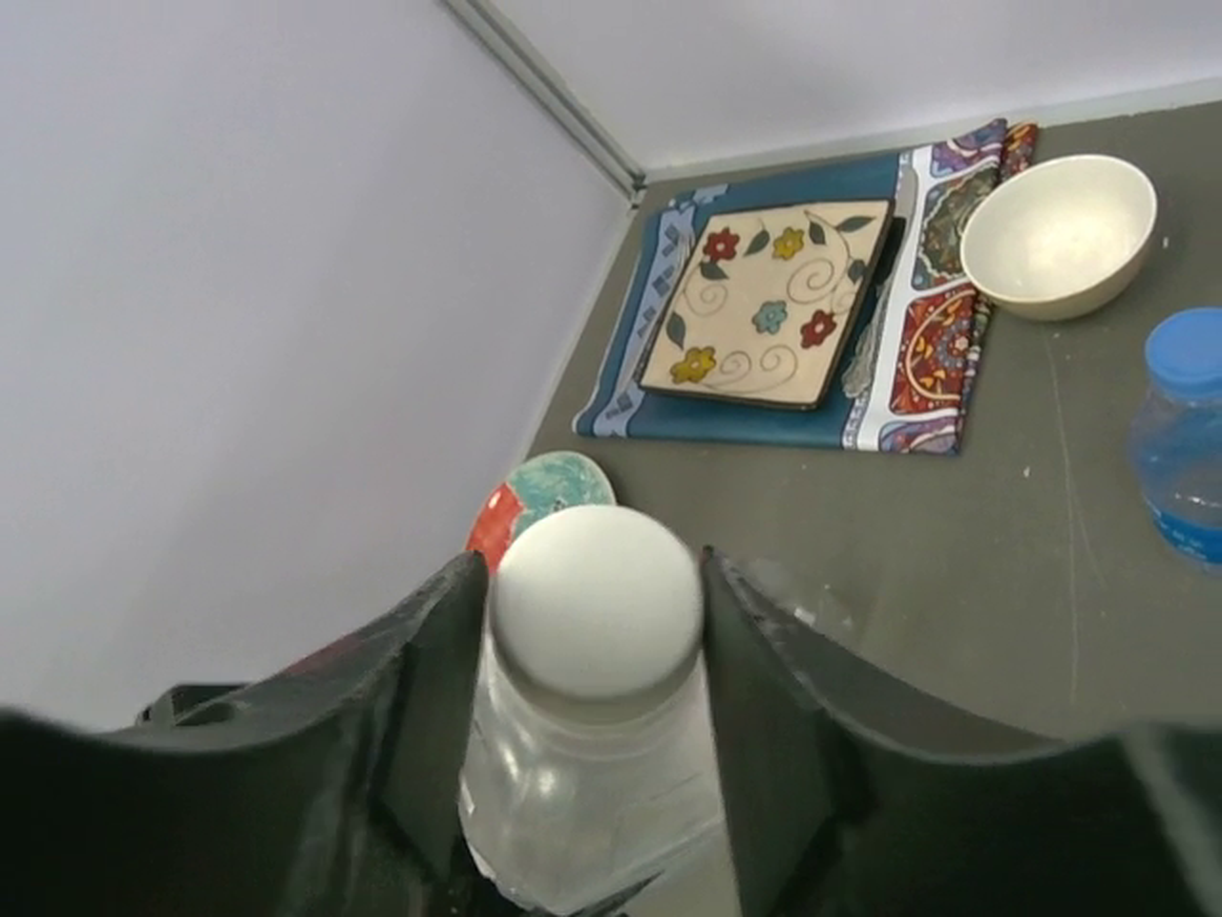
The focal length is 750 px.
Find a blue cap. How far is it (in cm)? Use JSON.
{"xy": [1186, 344], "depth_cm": 27.6}
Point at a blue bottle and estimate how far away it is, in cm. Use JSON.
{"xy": [1177, 428], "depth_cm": 30.2}
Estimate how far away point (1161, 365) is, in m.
0.28
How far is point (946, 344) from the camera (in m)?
0.57
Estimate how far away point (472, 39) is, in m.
0.81
